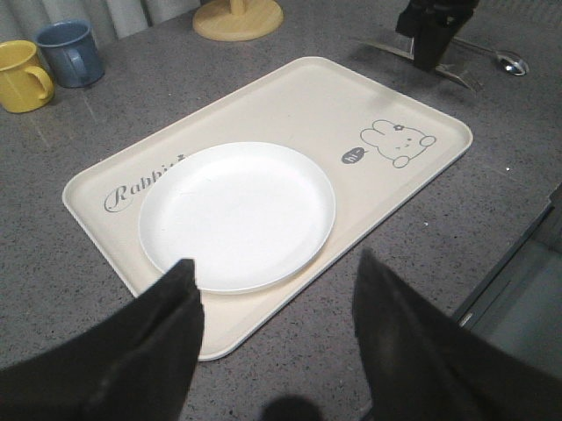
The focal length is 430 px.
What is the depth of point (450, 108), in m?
0.515
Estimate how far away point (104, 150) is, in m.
0.507
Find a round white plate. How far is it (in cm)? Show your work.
Position in the image: (244, 208)
Endpoints: (140, 217), (334, 217)
Span in pixels = 334 − 140 = 194 px
Physical span ≈ 17.9 cm
Distance from the camera = focal length × physical span ÷ span in pixels = 430 × 17.9 ÷ 194 = 39.7 cm
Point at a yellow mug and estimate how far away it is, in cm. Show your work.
Position in the image: (26, 85)
Endpoints: (27, 41), (27, 110)
Span in pixels = 110 − 41 = 69 px
Physical span ≈ 8.9 cm
Distance from the camera = focal length × physical span ÷ span in pixels = 430 × 8.9 ÷ 69 = 55.5 cm
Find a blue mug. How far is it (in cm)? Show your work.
Position in the image: (67, 44)
Endpoints: (59, 22), (78, 86)
Span in pixels = √((78 − 59)² + (86 − 22)²) = 67 px
Physical span ≈ 9.2 cm
Distance from the camera = focal length × physical span ÷ span in pixels = 430 × 9.2 ÷ 67 = 59.0 cm
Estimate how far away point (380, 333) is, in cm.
9.9
